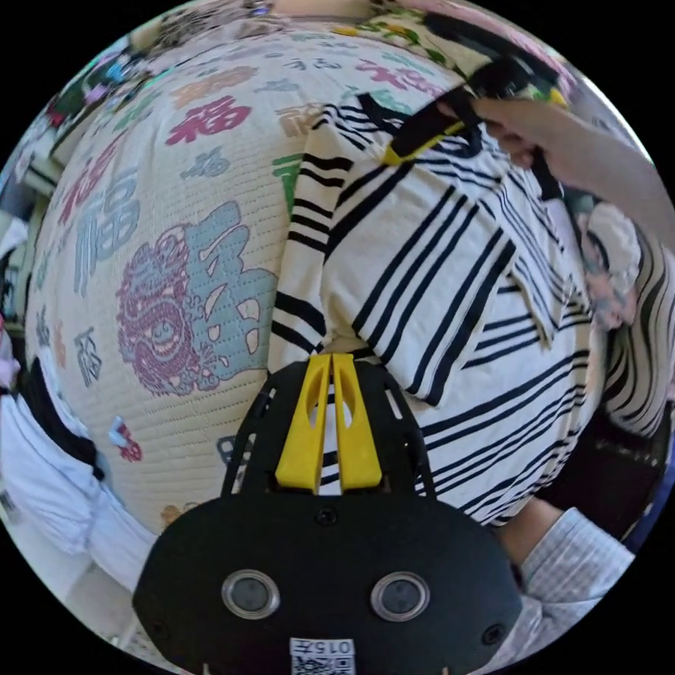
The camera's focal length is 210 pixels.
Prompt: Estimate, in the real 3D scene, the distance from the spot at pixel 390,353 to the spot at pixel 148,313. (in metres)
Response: 0.20 metres or so.

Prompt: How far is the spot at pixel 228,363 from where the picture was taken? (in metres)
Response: About 0.14 metres.

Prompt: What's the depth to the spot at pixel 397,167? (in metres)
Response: The camera is 0.16 metres from the spot at pixel 397,167.

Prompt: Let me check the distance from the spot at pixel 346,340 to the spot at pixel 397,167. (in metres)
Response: Around 0.17 metres.

